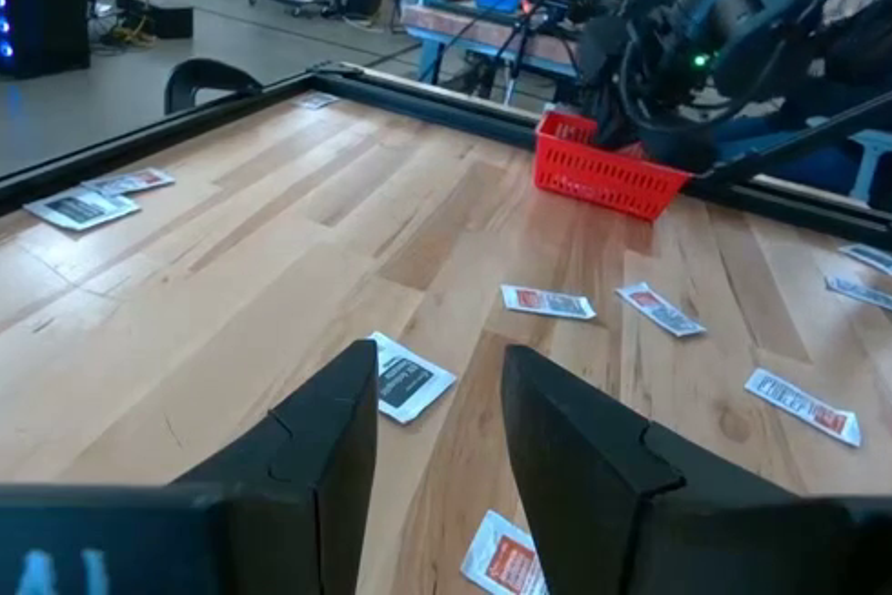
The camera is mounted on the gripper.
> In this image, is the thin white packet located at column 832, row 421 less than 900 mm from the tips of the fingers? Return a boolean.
true
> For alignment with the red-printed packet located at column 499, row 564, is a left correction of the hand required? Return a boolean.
false
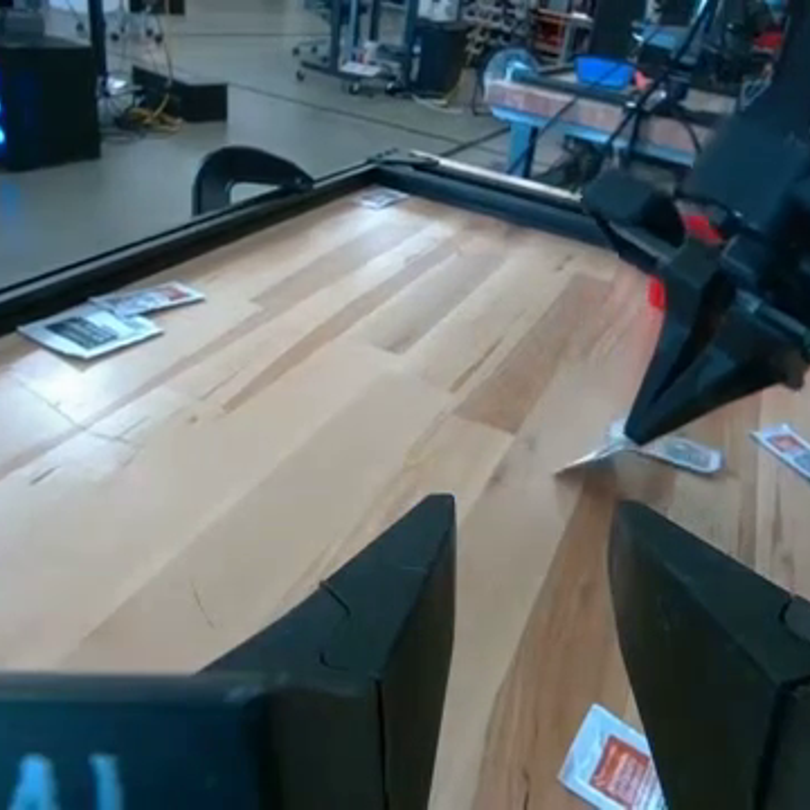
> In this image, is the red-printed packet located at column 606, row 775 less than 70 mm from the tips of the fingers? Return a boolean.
false
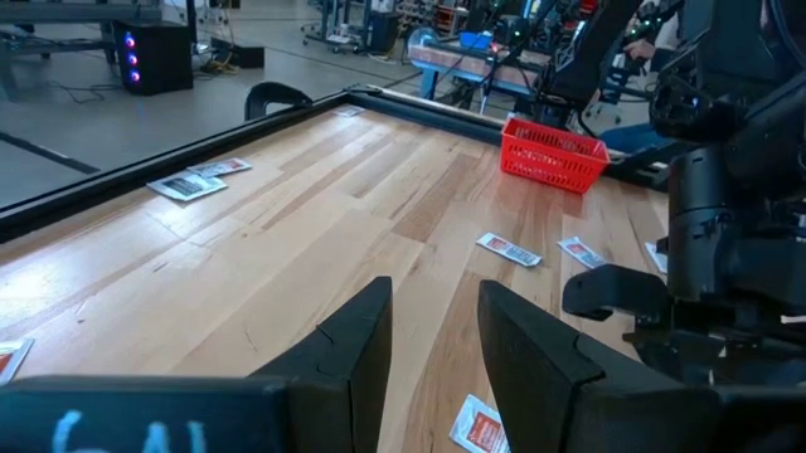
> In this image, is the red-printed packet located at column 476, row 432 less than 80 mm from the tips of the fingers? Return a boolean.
false
